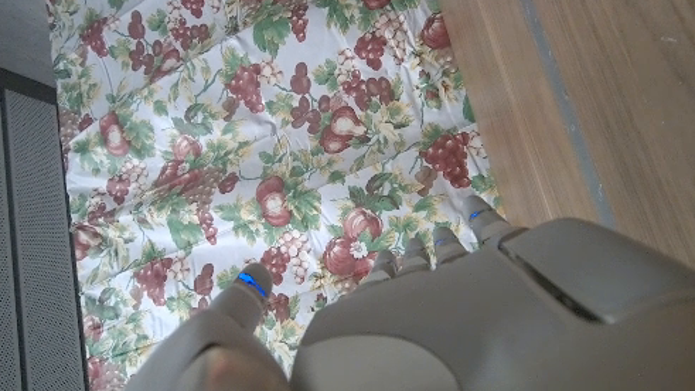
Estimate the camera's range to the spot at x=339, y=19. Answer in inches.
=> Depth: 23.0 in.
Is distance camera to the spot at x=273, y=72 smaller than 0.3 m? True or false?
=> false
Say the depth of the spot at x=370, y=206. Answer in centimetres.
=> 52.2 cm, roughly.
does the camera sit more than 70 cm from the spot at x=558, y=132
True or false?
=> false
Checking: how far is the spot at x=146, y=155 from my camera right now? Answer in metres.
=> Depth: 0.675 m.
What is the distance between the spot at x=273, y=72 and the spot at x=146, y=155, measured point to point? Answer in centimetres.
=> Somewhere around 32.7 cm.
